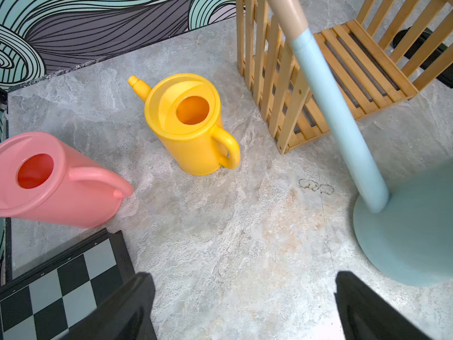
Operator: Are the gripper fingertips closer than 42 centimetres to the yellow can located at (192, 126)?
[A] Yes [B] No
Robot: [A] Yes
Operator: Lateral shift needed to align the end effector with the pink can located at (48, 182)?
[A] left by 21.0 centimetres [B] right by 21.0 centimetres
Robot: [A] left by 21.0 centimetres
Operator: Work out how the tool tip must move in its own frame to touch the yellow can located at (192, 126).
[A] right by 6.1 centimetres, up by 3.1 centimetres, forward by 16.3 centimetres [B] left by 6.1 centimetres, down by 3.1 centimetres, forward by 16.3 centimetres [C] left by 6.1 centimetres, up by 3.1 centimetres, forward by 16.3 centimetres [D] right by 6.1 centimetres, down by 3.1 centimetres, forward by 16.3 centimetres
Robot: [C] left by 6.1 centimetres, up by 3.1 centimetres, forward by 16.3 centimetres
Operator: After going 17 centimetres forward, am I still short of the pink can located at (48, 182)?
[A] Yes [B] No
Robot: [B] No
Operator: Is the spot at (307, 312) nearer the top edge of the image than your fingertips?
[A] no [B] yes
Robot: [A] no
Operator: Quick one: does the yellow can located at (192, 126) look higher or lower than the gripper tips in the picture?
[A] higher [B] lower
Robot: [A] higher
